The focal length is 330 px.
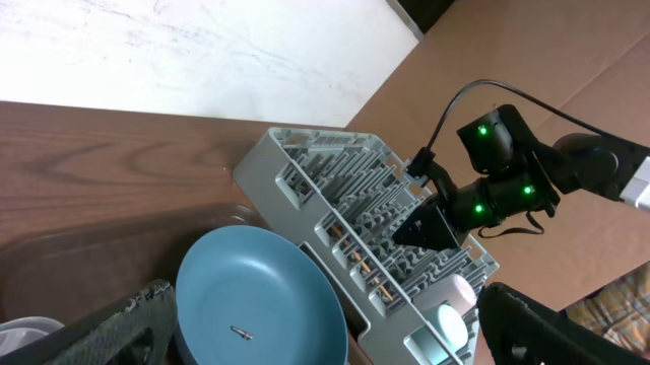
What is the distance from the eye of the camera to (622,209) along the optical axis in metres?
0.805

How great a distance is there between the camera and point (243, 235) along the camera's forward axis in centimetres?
39.5

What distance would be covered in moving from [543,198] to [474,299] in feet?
0.813

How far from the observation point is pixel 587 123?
0.818 meters

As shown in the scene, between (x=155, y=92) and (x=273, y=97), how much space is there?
26.5 cm

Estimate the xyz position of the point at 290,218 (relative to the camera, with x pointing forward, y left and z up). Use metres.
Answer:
(0.493, 0.055, -0.054)

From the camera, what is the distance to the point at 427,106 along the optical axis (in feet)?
3.288

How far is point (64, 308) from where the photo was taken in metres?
0.267

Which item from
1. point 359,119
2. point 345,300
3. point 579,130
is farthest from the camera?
point 359,119

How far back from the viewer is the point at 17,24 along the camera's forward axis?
0.334m

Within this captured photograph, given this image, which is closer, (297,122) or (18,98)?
(18,98)

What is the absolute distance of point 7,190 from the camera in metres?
0.306

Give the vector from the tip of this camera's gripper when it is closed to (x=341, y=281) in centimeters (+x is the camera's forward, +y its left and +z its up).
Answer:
(36.3, -2.0, -10.4)

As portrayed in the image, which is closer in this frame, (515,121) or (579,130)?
(515,121)

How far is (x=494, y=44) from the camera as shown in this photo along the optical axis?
896mm

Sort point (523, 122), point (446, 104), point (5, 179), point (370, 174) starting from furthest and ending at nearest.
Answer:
point (446, 104) → point (370, 174) → point (523, 122) → point (5, 179)

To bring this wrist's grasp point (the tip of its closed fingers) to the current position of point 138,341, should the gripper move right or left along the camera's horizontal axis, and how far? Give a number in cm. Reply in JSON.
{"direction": "left", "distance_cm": 4.6}

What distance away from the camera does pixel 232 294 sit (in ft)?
1.218

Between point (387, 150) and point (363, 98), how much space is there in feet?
0.799

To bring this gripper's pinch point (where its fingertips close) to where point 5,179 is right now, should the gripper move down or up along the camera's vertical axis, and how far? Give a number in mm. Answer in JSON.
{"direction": "up", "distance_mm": 36}

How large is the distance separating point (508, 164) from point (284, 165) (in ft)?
0.968

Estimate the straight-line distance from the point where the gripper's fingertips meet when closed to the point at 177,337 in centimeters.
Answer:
23.3

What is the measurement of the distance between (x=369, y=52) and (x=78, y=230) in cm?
74.7

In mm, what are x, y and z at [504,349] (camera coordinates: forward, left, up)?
(84, -45, -43)

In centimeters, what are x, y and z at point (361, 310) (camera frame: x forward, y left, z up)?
(44.7, -4.5, -17.4)

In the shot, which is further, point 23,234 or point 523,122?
point 523,122

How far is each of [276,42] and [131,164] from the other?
335 millimetres
